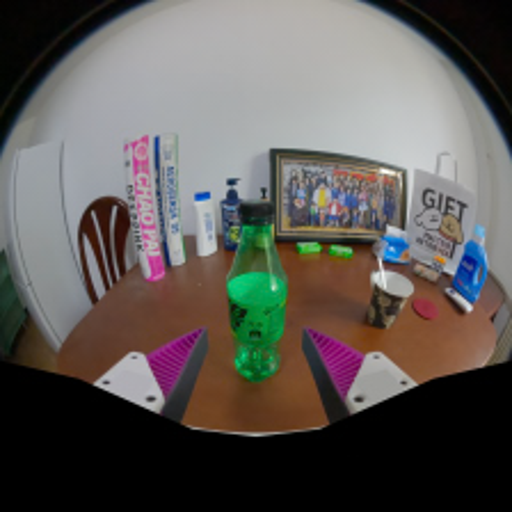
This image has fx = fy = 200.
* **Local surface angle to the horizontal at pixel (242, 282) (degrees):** 70
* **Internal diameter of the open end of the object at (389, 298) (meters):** 0.09
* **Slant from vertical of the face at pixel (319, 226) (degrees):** 10
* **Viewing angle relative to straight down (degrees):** 65
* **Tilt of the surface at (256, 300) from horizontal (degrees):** 75
